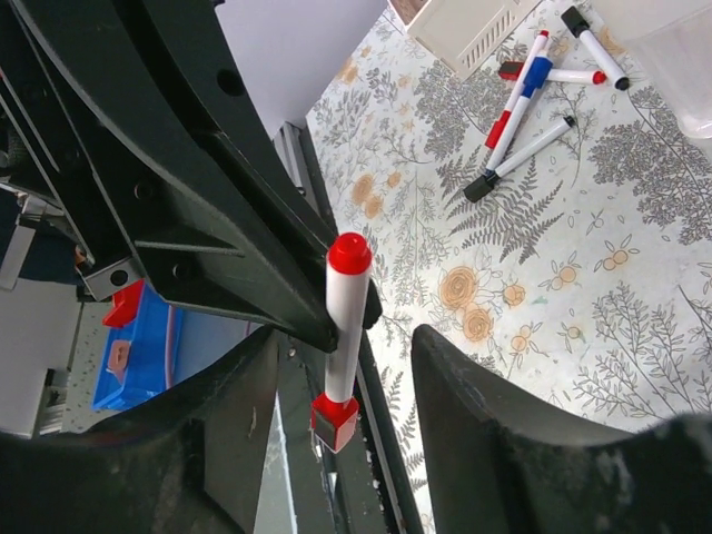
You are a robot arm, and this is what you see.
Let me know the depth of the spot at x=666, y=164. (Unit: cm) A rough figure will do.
32 cm
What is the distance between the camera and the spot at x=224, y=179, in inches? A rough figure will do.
5 in
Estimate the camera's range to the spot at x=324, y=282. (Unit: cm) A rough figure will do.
13 cm
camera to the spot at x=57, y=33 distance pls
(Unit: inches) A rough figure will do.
5 in
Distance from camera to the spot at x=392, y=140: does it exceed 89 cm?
No
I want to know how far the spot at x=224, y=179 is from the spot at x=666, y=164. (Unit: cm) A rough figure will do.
31 cm
